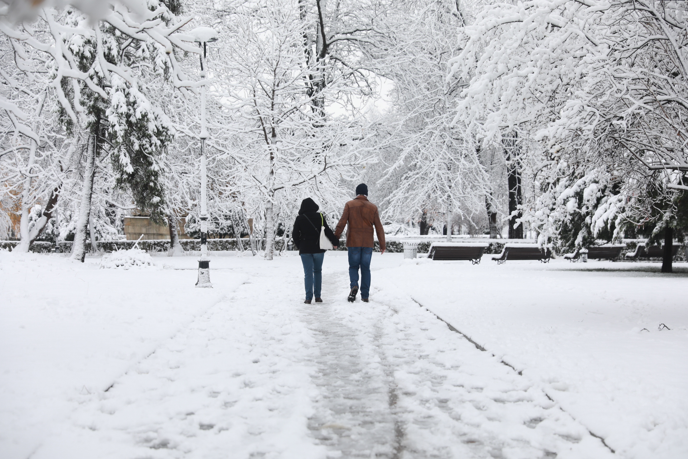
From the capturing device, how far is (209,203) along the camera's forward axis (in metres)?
25.2

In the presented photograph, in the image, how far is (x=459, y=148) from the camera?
2741 cm

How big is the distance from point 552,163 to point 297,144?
13864 millimetres

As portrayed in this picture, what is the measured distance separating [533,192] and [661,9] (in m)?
8.70

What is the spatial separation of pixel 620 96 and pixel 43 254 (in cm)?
2236

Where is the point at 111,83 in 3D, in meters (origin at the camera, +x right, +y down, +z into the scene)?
(-7.46, -4.68, 16.78)

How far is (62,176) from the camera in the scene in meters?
20.3

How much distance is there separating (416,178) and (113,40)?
16498 millimetres

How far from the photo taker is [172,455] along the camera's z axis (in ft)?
10.4

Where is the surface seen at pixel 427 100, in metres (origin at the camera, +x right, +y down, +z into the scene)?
(4.37, -6.71, 27.27)

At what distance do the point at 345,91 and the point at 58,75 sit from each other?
669 inches

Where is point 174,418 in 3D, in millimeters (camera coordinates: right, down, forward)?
(-1238, 1379, 3811)

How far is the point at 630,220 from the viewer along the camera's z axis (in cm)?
821

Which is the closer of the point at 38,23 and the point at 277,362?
the point at 277,362

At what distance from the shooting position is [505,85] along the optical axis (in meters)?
7.18

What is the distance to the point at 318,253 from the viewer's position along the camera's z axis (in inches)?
388

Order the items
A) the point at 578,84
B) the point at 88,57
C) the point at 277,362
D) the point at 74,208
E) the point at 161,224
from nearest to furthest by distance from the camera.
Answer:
1. the point at 277,362
2. the point at 578,84
3. the point at 88,57
4. the point at 161,224
5. the point at 74,208

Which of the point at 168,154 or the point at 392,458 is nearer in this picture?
the point at 392,458

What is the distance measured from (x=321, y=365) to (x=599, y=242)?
1770 cm

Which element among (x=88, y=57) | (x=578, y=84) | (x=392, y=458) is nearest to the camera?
(x=392, y=458)

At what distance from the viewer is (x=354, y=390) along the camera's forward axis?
453cm

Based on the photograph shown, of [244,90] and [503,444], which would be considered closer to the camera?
[503,444]

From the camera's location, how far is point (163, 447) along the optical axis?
10.9 feet
